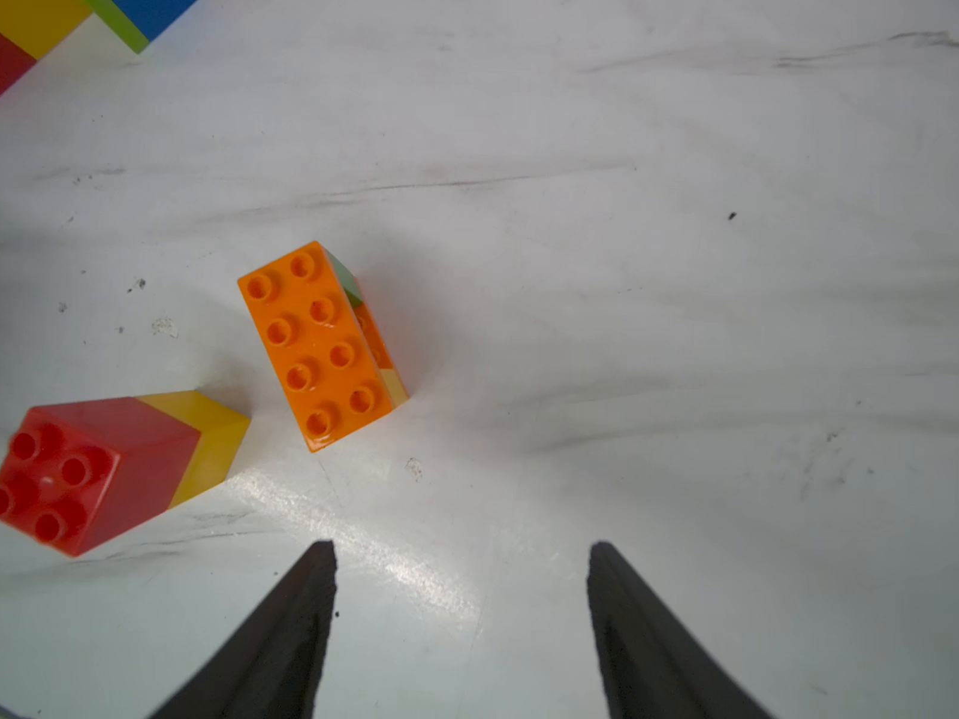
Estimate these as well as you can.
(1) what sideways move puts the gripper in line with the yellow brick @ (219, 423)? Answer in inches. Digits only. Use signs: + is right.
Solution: -4.2
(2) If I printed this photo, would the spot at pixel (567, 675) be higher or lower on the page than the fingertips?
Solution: Lower.
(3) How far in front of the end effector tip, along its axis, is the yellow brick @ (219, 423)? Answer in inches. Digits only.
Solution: 3.1
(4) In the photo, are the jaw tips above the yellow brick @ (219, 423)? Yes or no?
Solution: No.
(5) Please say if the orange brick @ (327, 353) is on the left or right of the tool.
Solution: left
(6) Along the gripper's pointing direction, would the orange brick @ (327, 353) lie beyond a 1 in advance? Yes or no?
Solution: Yes.
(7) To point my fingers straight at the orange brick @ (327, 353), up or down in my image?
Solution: up
